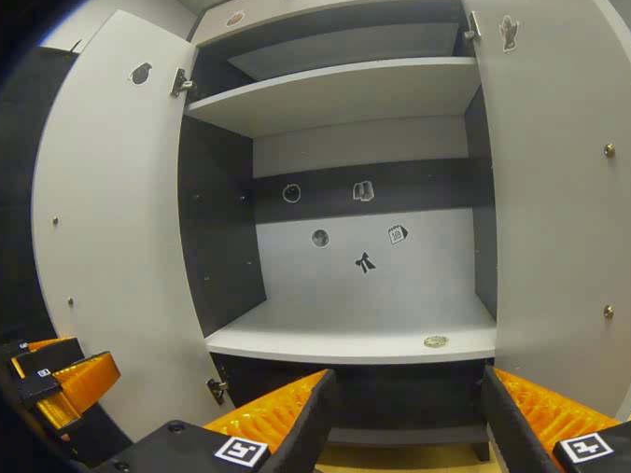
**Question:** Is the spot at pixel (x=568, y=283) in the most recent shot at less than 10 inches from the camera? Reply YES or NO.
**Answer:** YES

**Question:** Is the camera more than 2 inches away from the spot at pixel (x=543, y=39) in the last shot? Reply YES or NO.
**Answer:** YES

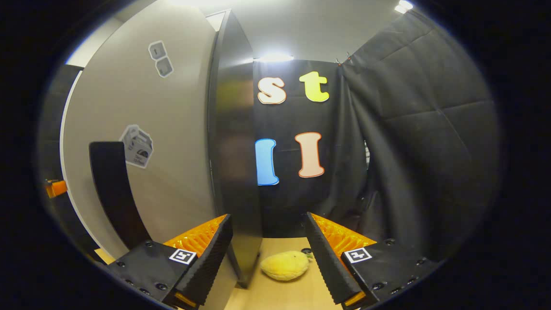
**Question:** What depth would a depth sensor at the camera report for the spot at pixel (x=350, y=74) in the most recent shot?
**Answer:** 36.0 inches

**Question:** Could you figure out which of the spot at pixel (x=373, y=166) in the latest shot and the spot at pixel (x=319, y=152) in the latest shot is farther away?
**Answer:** The spot at pixel (x=319, y=152) in the latest shot

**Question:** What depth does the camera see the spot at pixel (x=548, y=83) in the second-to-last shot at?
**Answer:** 5.7 inches

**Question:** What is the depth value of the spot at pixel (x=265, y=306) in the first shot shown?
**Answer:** 26.4 inches

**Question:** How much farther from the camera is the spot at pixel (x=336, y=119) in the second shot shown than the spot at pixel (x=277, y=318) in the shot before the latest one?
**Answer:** 17.9 inches

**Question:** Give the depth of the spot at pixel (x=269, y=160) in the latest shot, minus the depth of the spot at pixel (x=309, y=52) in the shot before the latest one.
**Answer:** 13.8 inches

